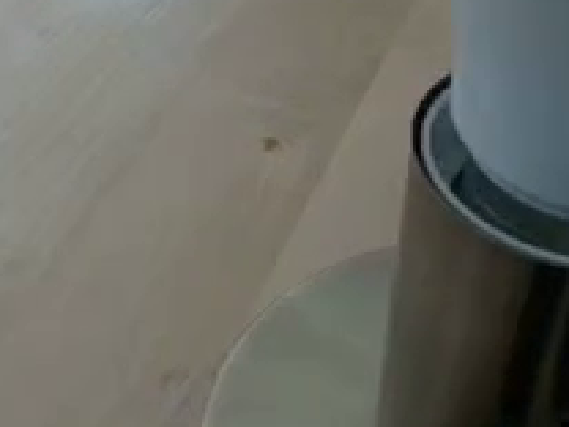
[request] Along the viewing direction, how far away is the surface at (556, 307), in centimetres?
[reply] It's about 8.4 cm away.
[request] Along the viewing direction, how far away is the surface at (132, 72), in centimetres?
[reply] It's about 25.1 cm away.
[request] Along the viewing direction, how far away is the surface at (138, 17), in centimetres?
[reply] It's about 27.1 cm away.
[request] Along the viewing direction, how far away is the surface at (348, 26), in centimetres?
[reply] It's about 27.1 cm away.
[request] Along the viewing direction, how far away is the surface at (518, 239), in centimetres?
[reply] It's about 8.3 cm away.
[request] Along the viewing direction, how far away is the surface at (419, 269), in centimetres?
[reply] It's about 9.4 cm away.
